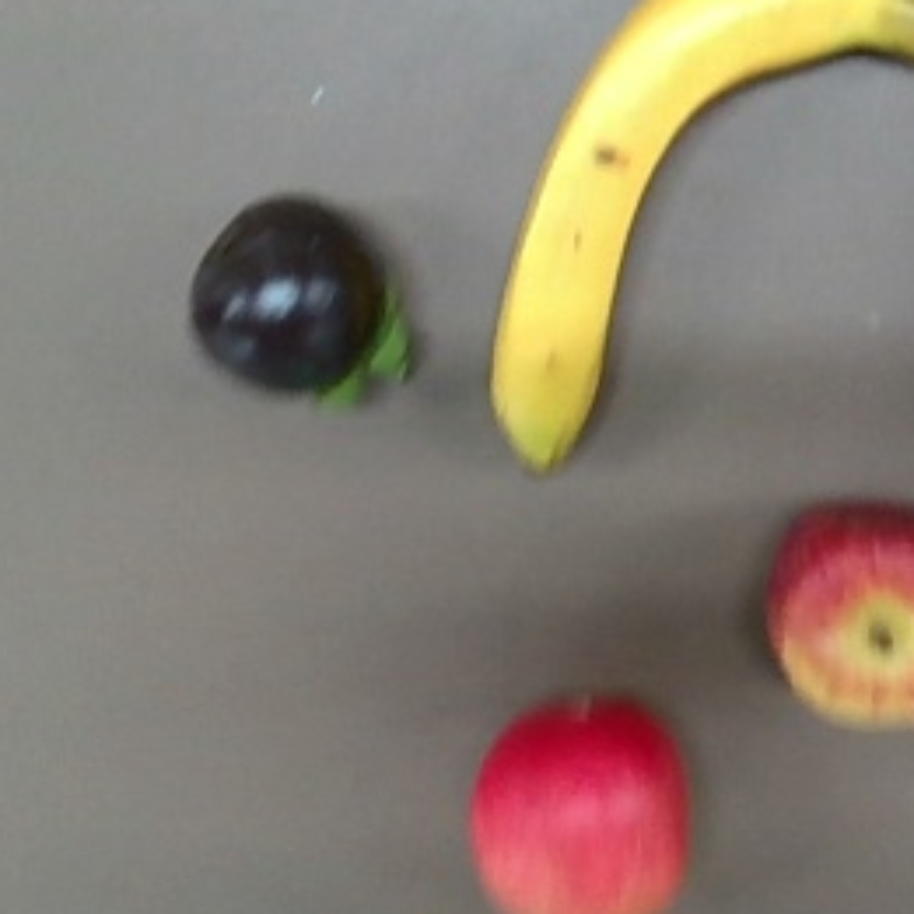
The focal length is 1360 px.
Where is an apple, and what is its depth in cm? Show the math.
Location: (870, 583)
Opposite edges: (877, 502), (877, 726)
Size in pixels = 726 - 502 = 224 px
Physical size: about 7.1 cm
Depth = focal length * physical size / size in pixels = 1360 * 7.1 / 224 = 43.1 cm
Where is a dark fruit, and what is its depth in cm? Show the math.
Location: (295, 316)
Opposite edges: (243, 210), (337, 398)
Size in pixels = sqrt((337 - 243)^2 + (398 - 210)^2) = 210 px
Physical size: about 6.4 cm
Depth = focal length * physical size / size in pixels = 1360 * 6.4 / 210 = 41.4 cm
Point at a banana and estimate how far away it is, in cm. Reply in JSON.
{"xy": [747, 12], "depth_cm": 39.0}
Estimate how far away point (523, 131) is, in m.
0.435
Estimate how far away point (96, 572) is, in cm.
48.8
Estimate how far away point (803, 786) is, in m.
0.493
